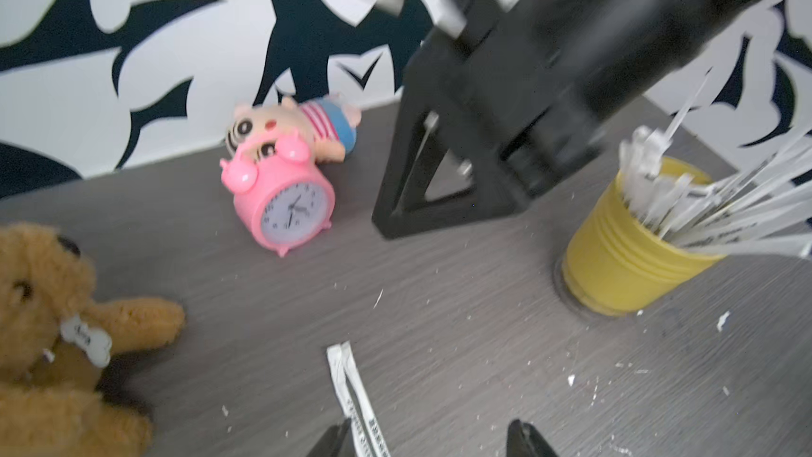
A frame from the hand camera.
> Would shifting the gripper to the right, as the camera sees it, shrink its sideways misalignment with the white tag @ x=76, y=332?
no
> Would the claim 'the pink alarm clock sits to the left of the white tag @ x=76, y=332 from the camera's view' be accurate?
no
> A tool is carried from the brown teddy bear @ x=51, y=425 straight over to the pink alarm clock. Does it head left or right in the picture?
right
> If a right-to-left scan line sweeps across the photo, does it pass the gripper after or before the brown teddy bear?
before
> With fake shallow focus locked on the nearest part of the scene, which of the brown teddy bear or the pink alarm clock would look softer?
the pink alarm clock
